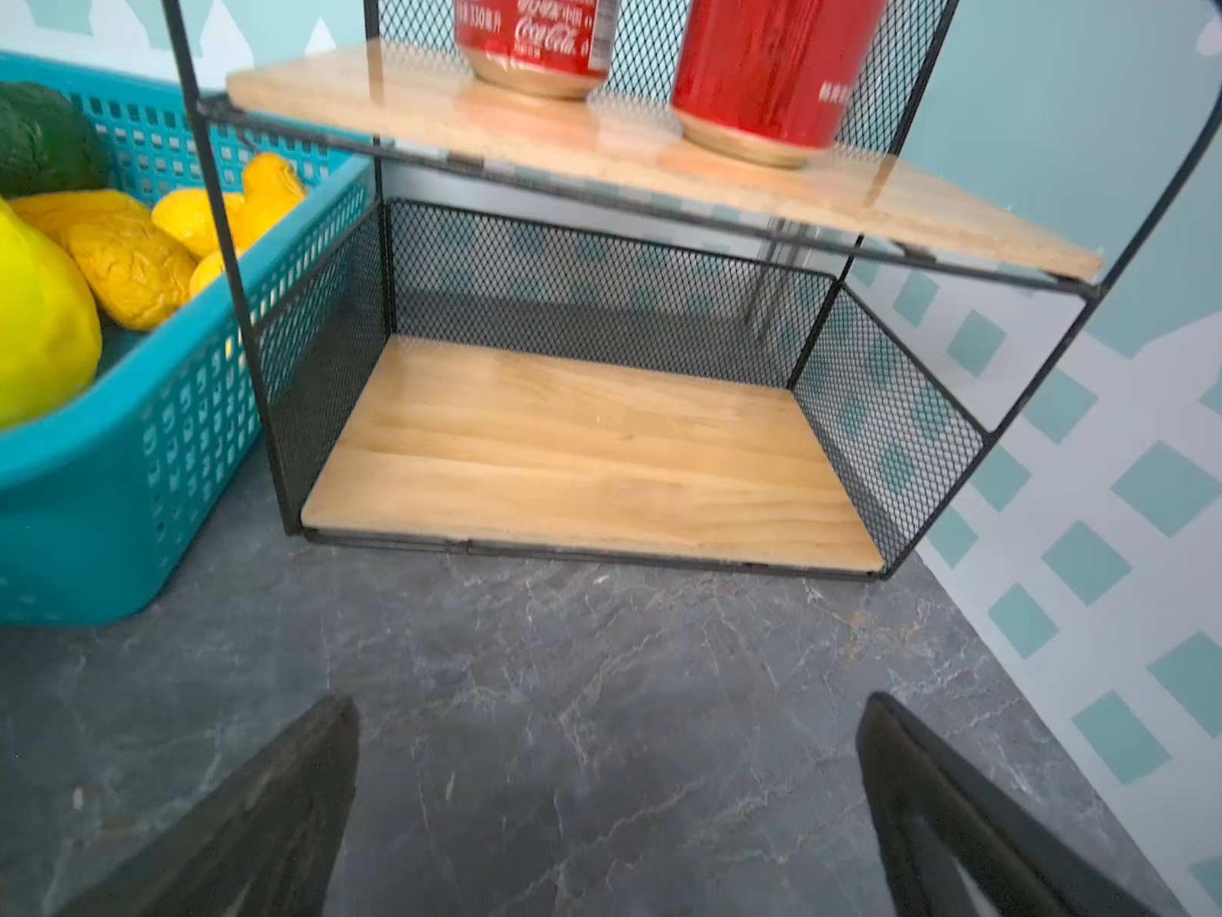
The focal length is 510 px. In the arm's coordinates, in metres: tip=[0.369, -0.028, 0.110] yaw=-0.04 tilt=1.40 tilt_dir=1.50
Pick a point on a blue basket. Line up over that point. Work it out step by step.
Blue basket: at (41, 523)
Where the gripper would land: (542, 906)
Offset right in the picture: about -0.150 m
Offset up in the picture: about 0.055 m
Picture right, in the arm's axes = (cos(yaw), sin(yaw)) = (cos(-0.04), sin(-0.04)) = (0.999, -0.040)
Picture up, in the arm's axes = (-sin(yaw), cos(yaw)) = (0.040, 0.999)
Move = offset right * picture right + offset up * picture up = -0.150 * (0.999, -0.040) + 0.055 * (0.040, 0.999) = (-0.148, 0.061) m
Target = tip + move = (0.369, -0.028) + (-0.148, 0.061) = (0.221, 0.033) m
Length of the move = sqrt((-0.148)^2 + 0.061^2) = 0.160 m
Already lined up (within 0.02 m)? 0.160 >= 0.02, so no
